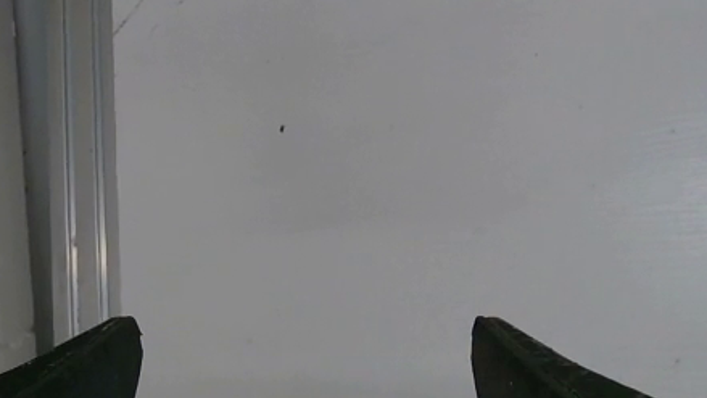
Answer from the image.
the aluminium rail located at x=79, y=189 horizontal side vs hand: left
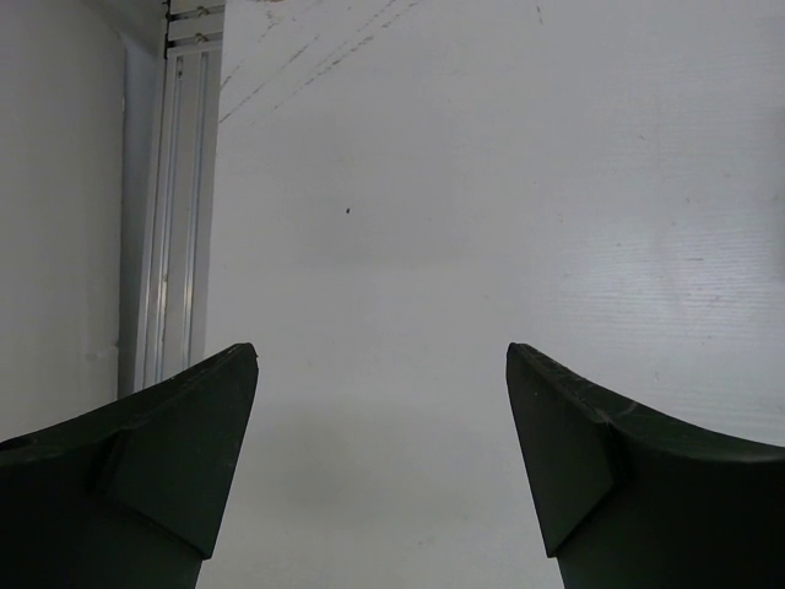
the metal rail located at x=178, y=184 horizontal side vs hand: left
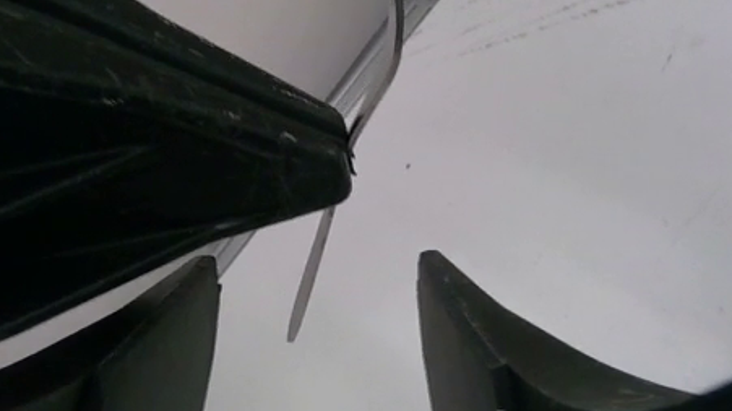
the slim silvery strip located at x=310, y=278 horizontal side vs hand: left
